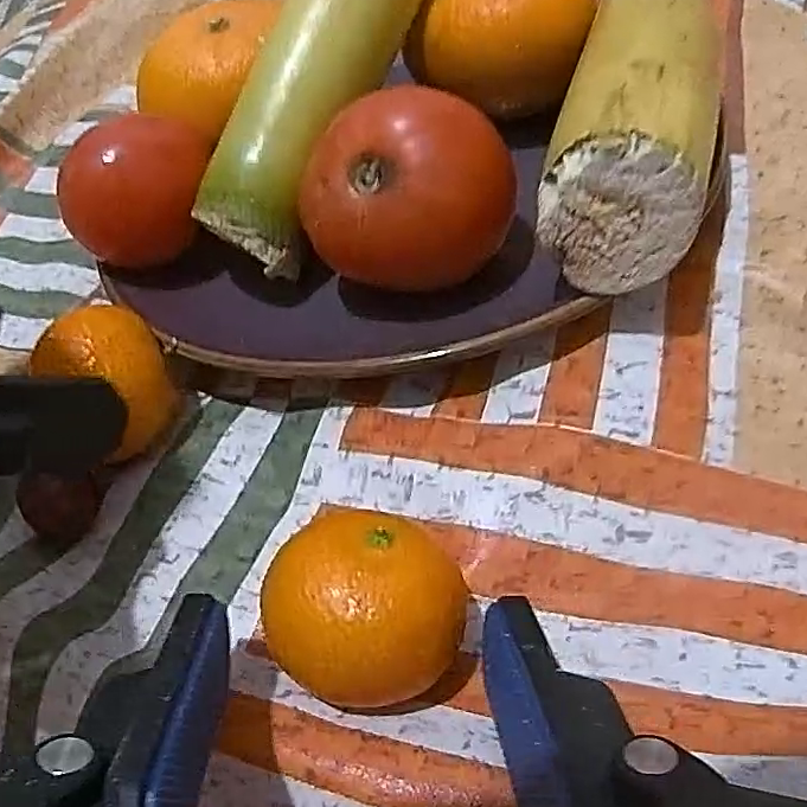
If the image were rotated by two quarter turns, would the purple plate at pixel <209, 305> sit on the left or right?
Right
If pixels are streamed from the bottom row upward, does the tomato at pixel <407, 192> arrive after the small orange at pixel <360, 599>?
Yes
